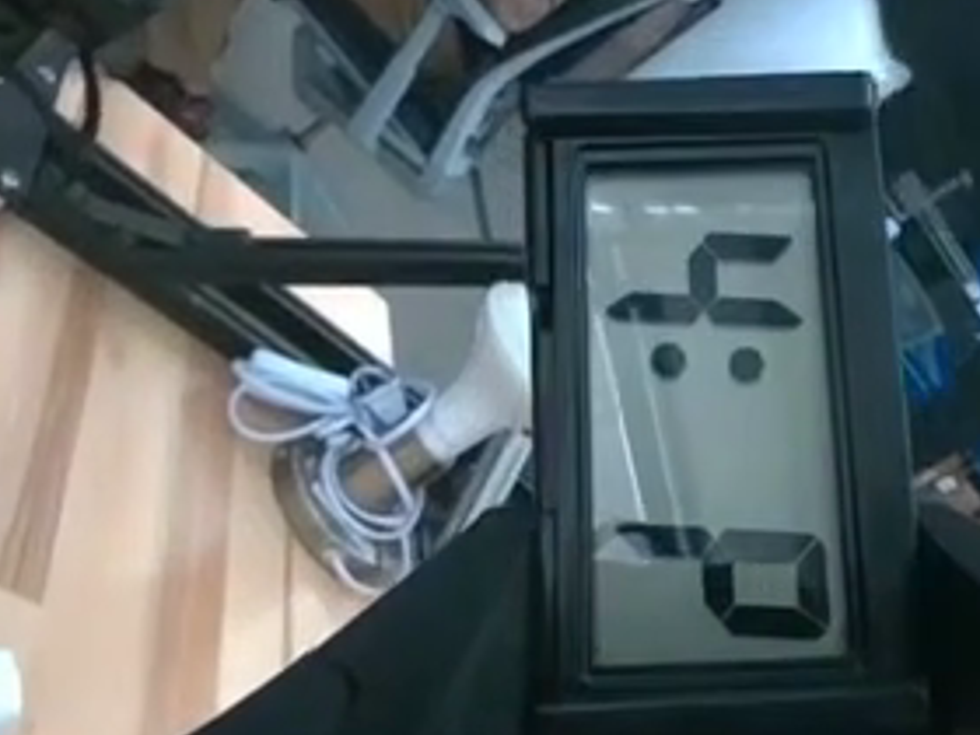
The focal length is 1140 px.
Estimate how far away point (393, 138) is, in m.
2.395
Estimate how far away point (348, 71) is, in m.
2.321
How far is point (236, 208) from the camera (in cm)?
75.3
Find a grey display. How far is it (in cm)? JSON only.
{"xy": [722, 425], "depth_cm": 10.5}
